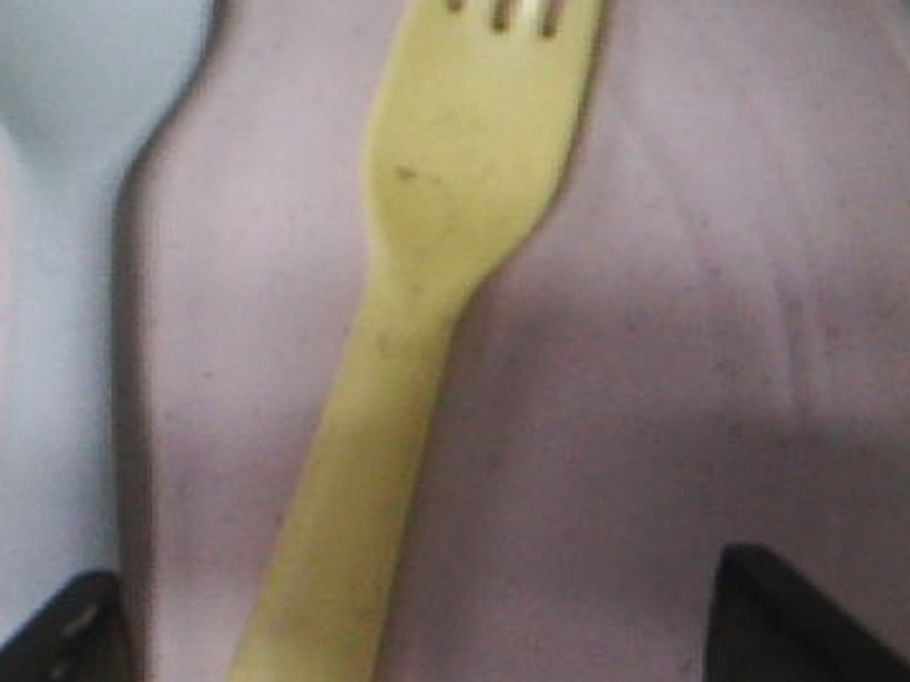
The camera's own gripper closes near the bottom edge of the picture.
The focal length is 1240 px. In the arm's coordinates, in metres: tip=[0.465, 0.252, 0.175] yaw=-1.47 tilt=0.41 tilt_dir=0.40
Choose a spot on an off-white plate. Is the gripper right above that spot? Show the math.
Off-white plate: pixel (751, 335)
Where the gripper would land: (484, 574)
Offset right in the image ≈ 0.034 m
Offset up in the image ≈ 0.030 m
Image right, in the arm's axes = (cos(yaw), sin(yaw)) = (cos(-1.47), sin(-1.47)) = (0.101, -0.995)
Image up, in the arm's axes = (-sin(yaw), cos(yaw)) = (0.995, 0.101)
Move = offset right × image right + offset up × image up = 0.034 × (0.101, -0.995) + 0.030 × (0.995, 0.101) = (0.033, -0.031) m
New position = tip + move = (0.465, 0.252) + (0.033, -0.031) = (0.498, 0.221) m
Distance to move = √(0.033² + (-0.031)²) = 0.045 m
Lined up (within 0.02 m)? 0.045 ≥ 0.02, so no
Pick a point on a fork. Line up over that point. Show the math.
Fork: pixel (480, 102)
Where the gripper would land: (484, 574)
Offset right in the image ≈ 0.001 m
Offset up in the image ≈ 0.059 m
Image right, in the arm's axes = (cos(yaw), sin(yaw)) = (cos(-1.47), sin(-1.47)) = (0.101, -0.995)
Image up, in the arm's axes = (-sin(yaw), cos(yaw)) = (0.995, 0.101)
Move = offset right × image right + offset up × image up = 0.001 × (0.101, -0.995) + 0.059 × (0.995, 0.101) = (0.059, 0.005) m
New position = tip + move = (0.465, 0.252) + (0.059, 0.005) = (0.524, 0.257) m
Distance to move = √(0.059² + 0.005²) = 0.059 m
Already lined up (within 0.02 m)? 0.059 ≥ 0.02, so no
